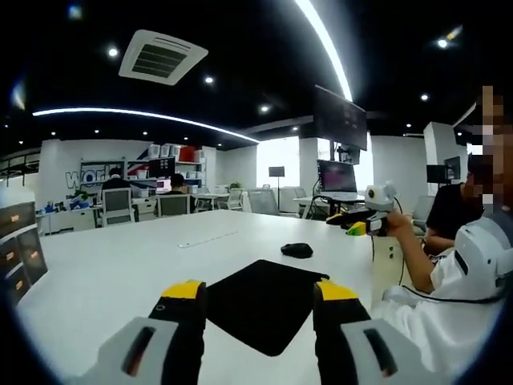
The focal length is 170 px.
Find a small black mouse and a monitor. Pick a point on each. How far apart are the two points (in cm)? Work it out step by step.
Small black mouse: at (298, 250), depth ≈ 48.2 cm
Monitor: at (335, 174), depth ≈ 107.5 cm
Difference across the image ≈ 53.1 cm
Depth difference = 107.5 - 48.2 = 59.3 cm
Straight-line distance = sqrt(difference across the image^2 + depth difference^2) = sqrt(53.1^2 + 59.3^2) = 79.6 cm
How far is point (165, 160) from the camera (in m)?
2.644
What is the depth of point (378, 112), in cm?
284.2
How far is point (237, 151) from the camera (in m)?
6.206
